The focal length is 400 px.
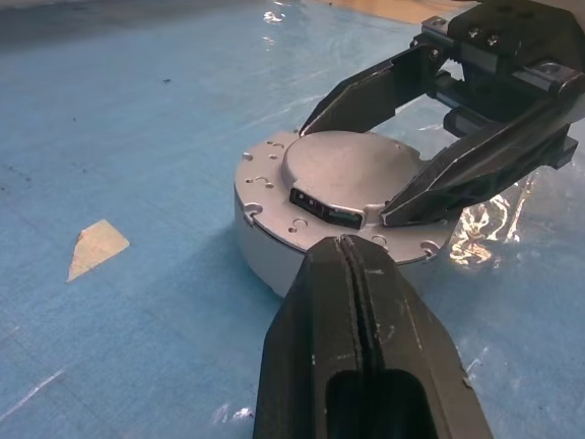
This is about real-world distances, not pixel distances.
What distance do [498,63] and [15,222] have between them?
22.1 centimetres

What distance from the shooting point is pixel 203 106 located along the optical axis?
30.7 cm

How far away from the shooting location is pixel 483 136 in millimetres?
137

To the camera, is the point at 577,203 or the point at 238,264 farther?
the point at 577,203

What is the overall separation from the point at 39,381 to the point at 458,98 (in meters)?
0.20

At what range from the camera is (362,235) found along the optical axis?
0.14 meters

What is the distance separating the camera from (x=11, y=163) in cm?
22.6

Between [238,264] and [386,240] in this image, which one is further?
[238,264]

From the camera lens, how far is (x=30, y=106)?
0.28 m

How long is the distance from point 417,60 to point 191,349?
0.16 metres

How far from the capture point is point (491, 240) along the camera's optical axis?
0.20 metres

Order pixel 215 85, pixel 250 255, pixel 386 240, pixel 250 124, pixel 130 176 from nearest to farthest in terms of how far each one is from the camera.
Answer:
pixel 386 240 → pixel 250 255 → pixel 130 176 → pixel 250 124 → pixel 215 85

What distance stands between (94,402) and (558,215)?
0.25 metres

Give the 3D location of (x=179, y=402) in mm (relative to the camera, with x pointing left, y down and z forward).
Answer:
(36, 59, 129)

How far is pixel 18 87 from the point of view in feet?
1.00

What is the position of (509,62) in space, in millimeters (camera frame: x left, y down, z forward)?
(-81, -59, 147)

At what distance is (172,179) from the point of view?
8.83 inches

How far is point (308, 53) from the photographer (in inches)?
17.42

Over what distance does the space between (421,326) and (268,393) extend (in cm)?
2.7

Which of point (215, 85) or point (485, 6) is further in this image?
point (215, 85)

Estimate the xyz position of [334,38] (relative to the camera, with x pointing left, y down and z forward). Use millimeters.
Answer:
(-54, -231, 502)

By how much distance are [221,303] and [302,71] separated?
0.972ft

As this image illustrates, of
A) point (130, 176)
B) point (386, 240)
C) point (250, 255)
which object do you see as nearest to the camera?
point (386, 240)
